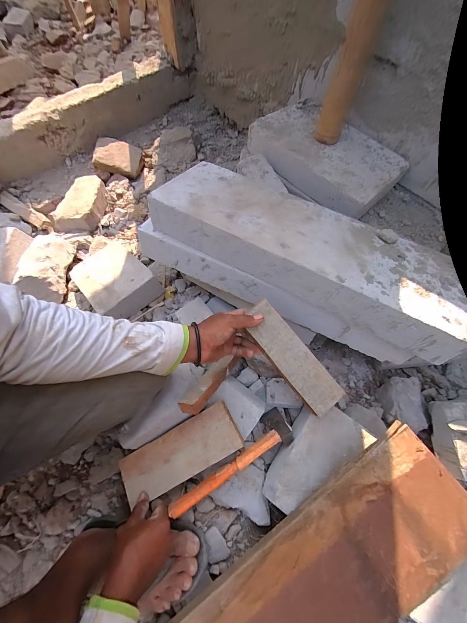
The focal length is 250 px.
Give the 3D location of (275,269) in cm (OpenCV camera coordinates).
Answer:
(7.6, -7.6, 45.0)

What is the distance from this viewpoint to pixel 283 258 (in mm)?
423

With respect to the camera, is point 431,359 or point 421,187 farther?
point 421,187

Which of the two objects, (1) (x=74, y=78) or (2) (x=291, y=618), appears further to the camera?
(1) (x=74, y=78)

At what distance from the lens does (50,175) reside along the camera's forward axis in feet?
2.948

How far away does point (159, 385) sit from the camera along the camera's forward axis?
410 mm

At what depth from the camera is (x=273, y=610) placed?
14.27 inches

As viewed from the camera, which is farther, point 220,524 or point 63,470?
point 63,470

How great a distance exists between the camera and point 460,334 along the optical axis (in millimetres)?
365

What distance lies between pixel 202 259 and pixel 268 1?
0.813 meters

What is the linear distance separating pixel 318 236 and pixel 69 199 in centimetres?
84.6

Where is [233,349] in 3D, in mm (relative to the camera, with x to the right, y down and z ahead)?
(0, 69, 451)

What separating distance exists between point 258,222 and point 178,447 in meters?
0.454

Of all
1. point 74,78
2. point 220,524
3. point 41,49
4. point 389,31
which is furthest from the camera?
point 41,49

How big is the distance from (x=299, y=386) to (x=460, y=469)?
0.325m

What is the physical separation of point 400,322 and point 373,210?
428 mm

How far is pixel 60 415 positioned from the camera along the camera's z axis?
1.095 ft

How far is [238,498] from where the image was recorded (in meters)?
0.461

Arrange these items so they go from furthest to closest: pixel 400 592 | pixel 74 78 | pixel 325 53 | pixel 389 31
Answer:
pixel 74 78, pixel 325 53, pixel 389 31, pixel 400 592

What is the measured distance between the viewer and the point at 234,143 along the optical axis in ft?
3.343

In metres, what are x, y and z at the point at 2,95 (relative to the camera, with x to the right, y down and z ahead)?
(-1.052, -0.984, 1.122)

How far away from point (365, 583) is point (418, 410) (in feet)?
1.056

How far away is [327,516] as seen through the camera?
375mm
